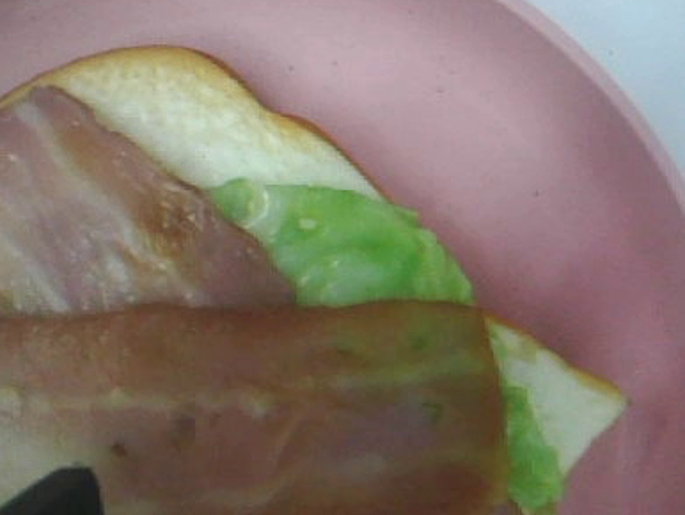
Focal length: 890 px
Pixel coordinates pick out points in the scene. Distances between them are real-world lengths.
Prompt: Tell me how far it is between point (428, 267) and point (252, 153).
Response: 1.6 in

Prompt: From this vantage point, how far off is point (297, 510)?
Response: 6.4 in

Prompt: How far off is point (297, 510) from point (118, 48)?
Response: 3.6 in

